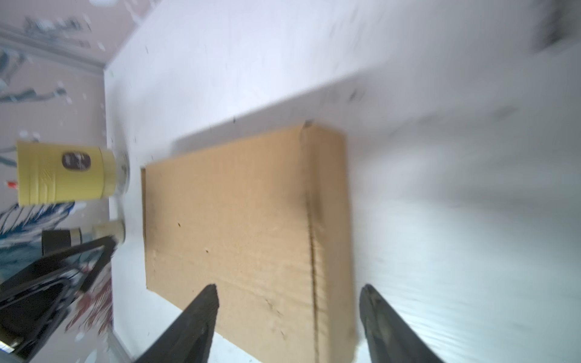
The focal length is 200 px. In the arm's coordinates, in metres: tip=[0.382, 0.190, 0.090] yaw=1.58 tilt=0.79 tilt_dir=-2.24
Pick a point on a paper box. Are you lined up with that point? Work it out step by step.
Paper box: pixel (245, 220)
Going straight down, the gripper lands at: (323, 268)
Offset right in the image ~ -0.065 m
Offset up in the image ~ 0.020 m
Image right, in the arm's axes = (cos(yaw), sin(yaw)) = (cos(1.58), sin(1.58)) = (-0.009, 1.000)
Image up, in the arm's axes = (-sin(yaw), cos(yaw)) = (-1.000, -0.009)
Move = offset right * image right + offset up * image up = -0.065 * (-0.009, 1.000) + 0.020 * (-1.000, -0.009) = (-0.019, -0.065) m
Target = tip + move = (0.382, 0.190) + (-0.019, -0.065) = (0.363, 0.125) m
Distance to move = sqrt((-0.019)**2 + (-0.065)**2) = 0.068 m
Lined up (within 0.02 m)? 0.068 >= 0.02, so no
